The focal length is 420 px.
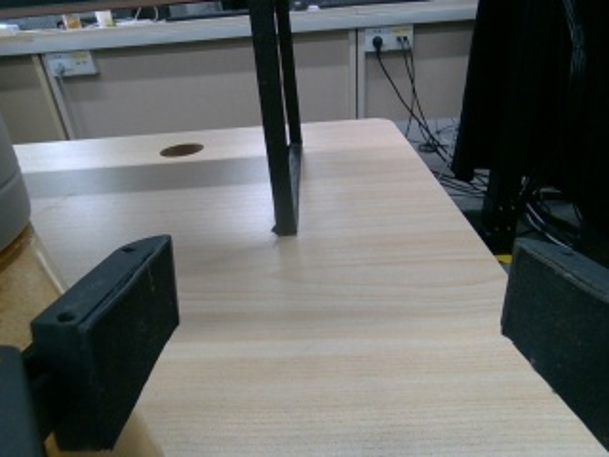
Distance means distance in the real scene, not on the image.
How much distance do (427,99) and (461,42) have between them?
0.202 metres

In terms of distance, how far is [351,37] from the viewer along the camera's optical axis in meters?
1.335

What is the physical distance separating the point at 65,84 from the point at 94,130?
0.167 meters

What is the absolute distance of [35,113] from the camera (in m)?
1.398

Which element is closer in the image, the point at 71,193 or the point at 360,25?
the point at 71,193

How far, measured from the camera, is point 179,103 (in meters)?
1.420

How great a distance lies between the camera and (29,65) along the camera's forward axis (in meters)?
1.324

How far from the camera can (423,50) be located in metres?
1.366

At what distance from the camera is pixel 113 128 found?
1.455m

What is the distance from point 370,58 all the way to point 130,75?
79.8cm

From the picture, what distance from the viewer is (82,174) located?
365mm

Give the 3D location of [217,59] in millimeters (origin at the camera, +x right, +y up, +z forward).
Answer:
(-285, 555, 1360)

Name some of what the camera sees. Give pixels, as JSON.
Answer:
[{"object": "thin leg", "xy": [282, 115]}]

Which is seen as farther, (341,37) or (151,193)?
(341,37)

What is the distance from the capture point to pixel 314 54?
1363mm

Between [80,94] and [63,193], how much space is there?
1.280m

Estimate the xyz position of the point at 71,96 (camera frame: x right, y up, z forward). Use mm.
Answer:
(-792, 450, 1392)
